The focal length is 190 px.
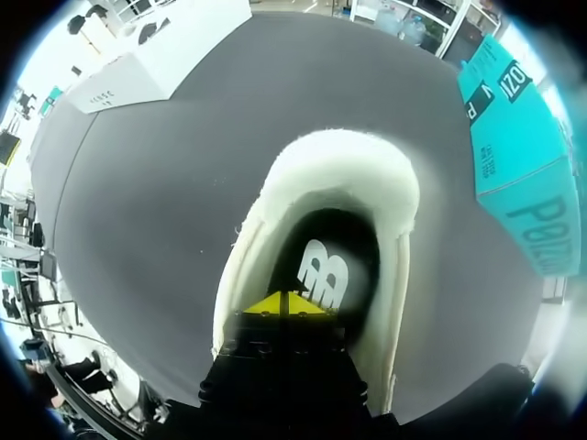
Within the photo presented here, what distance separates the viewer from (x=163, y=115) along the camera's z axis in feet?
0.610

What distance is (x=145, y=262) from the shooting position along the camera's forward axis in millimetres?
157

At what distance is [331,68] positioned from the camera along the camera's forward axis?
0.606ft

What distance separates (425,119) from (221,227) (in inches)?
10.28

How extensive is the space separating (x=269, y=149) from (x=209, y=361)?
0.689 ft

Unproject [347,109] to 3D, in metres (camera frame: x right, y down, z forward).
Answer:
(0.063, -0.119, 0.172)

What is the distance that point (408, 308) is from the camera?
139 millimetres

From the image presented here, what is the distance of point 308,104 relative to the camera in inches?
6.89

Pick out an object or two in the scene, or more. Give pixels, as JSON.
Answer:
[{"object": "teal shoebox", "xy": [514, 155]}, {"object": "insole", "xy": [323, 272]}]

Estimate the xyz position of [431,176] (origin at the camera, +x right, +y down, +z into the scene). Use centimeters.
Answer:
(15.0, -4.8, 15.7)

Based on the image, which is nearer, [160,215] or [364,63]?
[160,215]

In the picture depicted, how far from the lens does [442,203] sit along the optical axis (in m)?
0.152

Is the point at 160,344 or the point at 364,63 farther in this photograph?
the point at 364,63

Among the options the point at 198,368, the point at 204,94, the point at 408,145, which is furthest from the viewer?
the point at 204,94

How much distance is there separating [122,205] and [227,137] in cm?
15.3

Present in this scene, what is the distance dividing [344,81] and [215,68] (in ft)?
0.577

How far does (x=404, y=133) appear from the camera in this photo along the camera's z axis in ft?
0.544

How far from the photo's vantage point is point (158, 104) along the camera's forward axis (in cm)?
19.1
